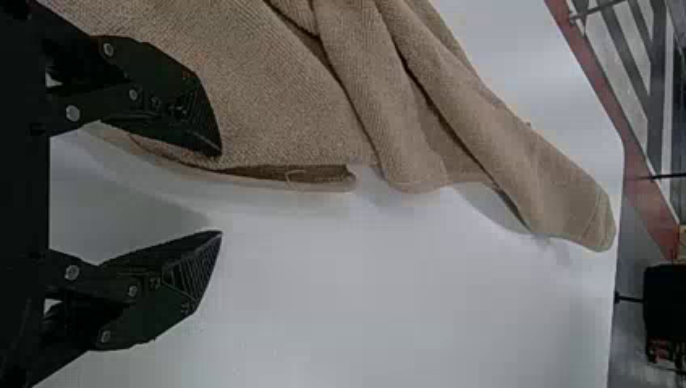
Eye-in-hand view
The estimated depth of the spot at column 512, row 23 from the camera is 46 cm.
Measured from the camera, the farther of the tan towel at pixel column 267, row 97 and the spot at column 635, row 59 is the spot at column 635, row 59.
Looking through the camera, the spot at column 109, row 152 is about 18 cm away.
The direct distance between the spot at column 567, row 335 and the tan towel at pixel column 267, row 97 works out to 55 cm.
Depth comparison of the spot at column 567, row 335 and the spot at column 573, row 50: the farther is the spot at column 573, row 50.
